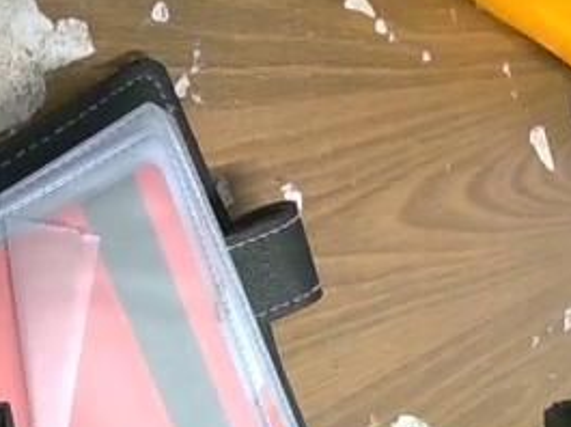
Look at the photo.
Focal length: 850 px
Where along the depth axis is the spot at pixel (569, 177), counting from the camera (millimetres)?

323 millimetres

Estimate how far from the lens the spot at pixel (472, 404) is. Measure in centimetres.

27.3 centimetres

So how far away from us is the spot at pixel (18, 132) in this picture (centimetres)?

14.7 centimetres

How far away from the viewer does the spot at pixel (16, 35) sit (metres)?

0.146 metres

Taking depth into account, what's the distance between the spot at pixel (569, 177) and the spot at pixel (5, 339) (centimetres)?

24.5 centimetres

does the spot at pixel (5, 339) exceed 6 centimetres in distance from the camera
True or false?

true

